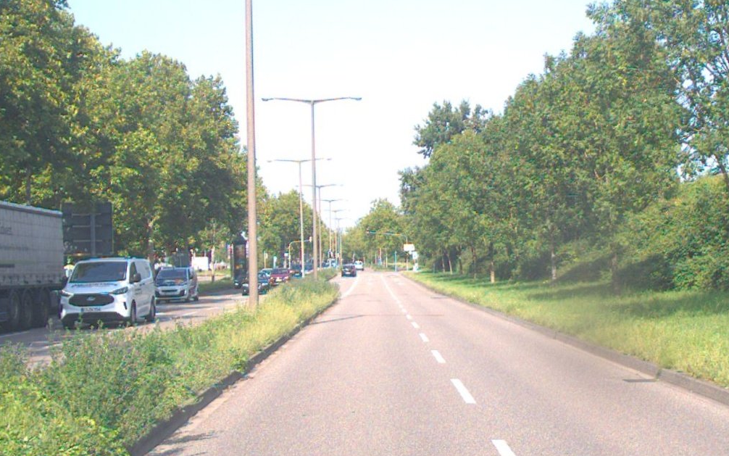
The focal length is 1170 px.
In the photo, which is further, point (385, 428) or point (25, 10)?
point (25, 10)

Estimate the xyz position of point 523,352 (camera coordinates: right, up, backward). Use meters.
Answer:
(3.04, -2.27, -22.22)

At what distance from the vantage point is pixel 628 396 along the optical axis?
47.5ft

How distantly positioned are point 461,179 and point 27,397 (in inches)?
2378

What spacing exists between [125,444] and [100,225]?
183 feet

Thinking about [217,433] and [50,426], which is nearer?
[50,426]

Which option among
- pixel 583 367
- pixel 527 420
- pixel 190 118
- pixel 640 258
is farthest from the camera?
pixel 190 118

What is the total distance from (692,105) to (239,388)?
1422cm

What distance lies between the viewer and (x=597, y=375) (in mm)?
17447

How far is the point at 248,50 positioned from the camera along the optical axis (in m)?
28.4

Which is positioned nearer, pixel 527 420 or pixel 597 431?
pixel 597 431

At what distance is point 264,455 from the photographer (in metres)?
9.99

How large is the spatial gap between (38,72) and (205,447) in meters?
32.1

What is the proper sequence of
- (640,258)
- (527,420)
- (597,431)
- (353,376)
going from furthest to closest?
(640,258)
(353,376)
(527,420)
(597,431)

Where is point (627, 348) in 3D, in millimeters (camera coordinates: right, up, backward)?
(4523, -1974, -19784)

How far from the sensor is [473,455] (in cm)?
988

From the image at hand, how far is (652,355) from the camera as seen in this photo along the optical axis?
59.2ft

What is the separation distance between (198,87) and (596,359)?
62405 mm

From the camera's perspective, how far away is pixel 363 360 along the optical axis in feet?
66.0

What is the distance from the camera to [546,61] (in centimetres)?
3962

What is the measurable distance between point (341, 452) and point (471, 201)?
59.7 m

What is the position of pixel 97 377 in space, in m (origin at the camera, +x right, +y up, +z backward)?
(-2.19, -1.18, -9.82)

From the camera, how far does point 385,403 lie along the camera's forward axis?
1369 centimetres
